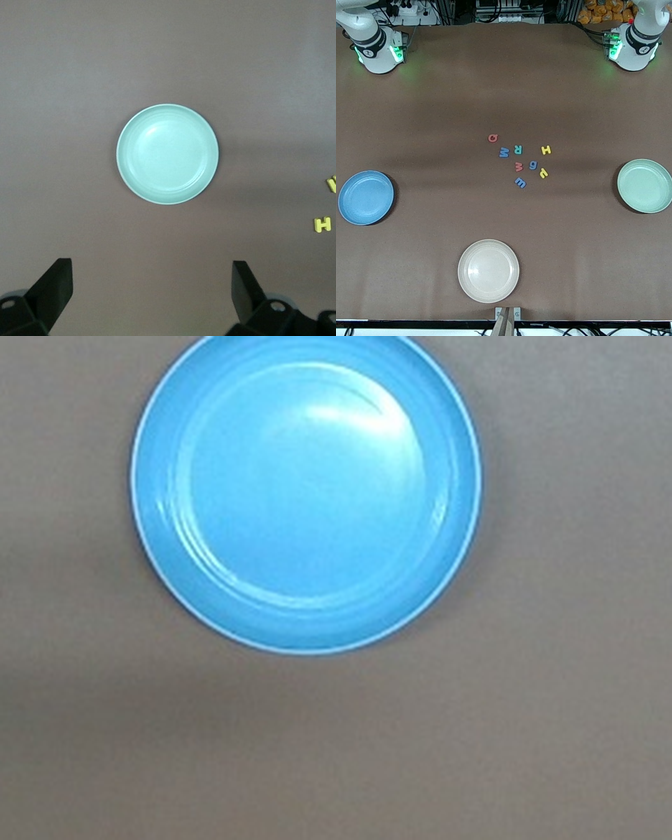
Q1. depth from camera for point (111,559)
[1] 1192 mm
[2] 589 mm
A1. [2]

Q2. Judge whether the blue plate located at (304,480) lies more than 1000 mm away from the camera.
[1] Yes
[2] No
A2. [2]

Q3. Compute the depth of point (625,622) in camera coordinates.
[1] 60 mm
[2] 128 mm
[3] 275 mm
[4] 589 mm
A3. [4]

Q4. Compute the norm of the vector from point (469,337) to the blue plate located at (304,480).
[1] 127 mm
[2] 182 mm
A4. [1]

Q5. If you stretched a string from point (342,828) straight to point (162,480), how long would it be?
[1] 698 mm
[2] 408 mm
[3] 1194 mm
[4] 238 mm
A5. [4]

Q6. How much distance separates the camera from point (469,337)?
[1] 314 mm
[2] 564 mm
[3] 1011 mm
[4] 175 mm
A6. [2]

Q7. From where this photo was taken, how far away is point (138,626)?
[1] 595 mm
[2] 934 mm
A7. [1]

